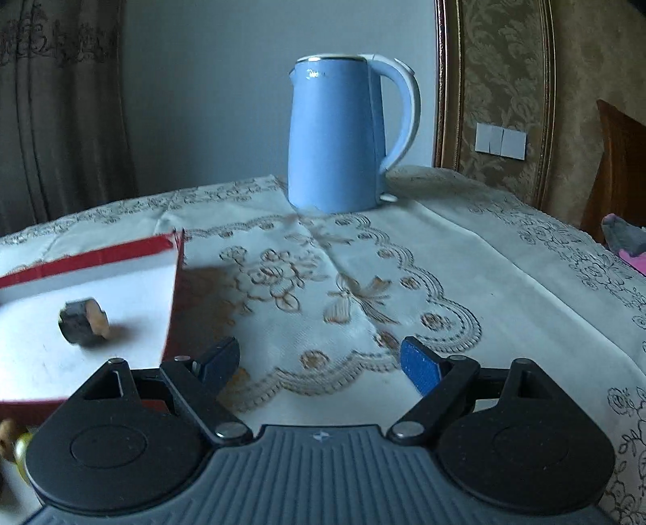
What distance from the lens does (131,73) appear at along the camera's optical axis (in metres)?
0.870

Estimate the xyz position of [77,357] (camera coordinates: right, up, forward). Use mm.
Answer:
(-186, -68, 169)

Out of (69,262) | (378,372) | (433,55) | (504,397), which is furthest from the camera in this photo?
(433,55)

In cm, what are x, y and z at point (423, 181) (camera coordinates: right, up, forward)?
(21.6, 18.3, 58.7)

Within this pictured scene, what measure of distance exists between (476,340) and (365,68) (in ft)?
1.154

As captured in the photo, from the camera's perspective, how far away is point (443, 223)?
15.27 inches

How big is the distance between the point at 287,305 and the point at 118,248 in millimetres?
186

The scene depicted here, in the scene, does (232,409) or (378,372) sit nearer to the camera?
(232,409)

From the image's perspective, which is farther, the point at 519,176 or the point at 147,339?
the point at 519,176

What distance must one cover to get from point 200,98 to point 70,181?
572 mm

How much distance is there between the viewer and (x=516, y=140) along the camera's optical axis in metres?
0.696

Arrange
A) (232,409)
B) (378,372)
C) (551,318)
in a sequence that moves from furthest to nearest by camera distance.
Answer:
(551,318), (378,372), (232,409)

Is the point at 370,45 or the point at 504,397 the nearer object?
the point at 504,397

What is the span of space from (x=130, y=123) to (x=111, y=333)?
1.200 meters

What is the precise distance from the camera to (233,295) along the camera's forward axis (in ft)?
0.819

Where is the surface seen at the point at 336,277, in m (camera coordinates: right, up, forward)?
(0.014, -0.007, 0.268)

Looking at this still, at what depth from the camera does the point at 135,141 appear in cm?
101.4

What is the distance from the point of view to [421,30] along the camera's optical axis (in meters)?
0.651

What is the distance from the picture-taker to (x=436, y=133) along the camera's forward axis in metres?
0.756

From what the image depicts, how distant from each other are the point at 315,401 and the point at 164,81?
4.096ft

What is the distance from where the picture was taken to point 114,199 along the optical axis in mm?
1035

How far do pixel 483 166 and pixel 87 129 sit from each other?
1.400 metres

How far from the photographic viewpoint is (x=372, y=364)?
0.183 metres
